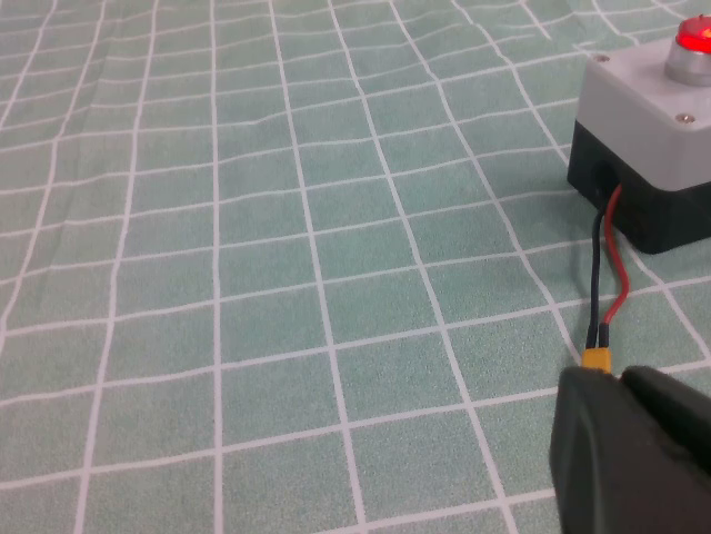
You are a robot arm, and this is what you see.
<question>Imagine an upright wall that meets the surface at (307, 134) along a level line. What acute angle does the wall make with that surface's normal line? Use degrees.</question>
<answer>~0 deg</answer>
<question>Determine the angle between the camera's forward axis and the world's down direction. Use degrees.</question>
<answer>~48 deg</answer>
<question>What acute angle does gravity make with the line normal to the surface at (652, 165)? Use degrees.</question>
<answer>~87 deg</answer>
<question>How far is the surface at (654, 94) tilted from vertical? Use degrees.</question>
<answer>~89 deg</answer>
